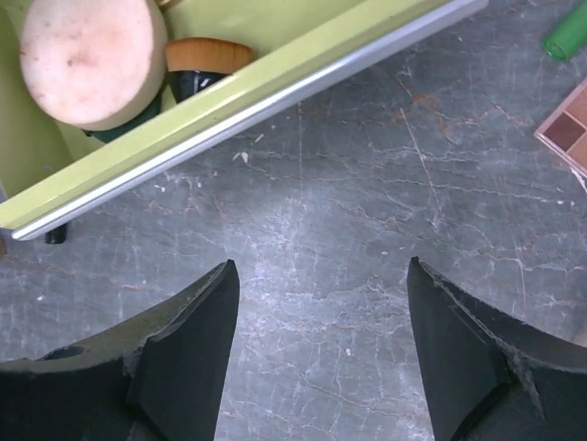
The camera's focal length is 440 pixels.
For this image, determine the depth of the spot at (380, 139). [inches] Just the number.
11.4
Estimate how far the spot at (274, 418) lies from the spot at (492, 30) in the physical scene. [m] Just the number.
0.307
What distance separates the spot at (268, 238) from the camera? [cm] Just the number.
31.8
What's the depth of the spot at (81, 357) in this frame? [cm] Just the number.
7.2
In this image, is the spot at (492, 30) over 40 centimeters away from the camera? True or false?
False.
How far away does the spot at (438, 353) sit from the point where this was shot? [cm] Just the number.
10.6
